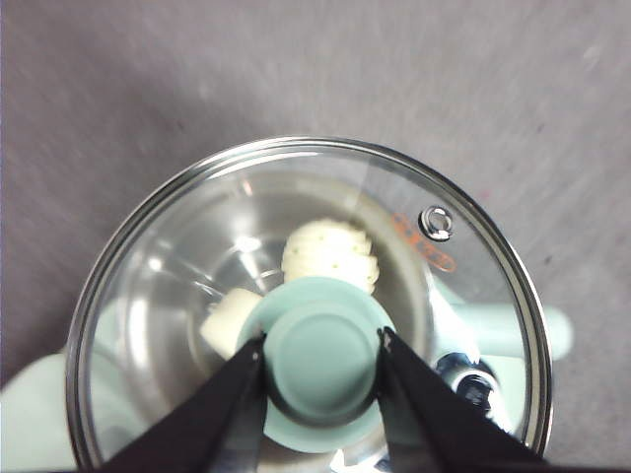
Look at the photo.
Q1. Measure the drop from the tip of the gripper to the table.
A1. 23.9 cm

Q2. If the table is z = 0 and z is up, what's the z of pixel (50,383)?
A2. 8.6 cm

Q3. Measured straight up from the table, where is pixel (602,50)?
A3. 0.0 cm

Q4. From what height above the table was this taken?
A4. 36.5 cm

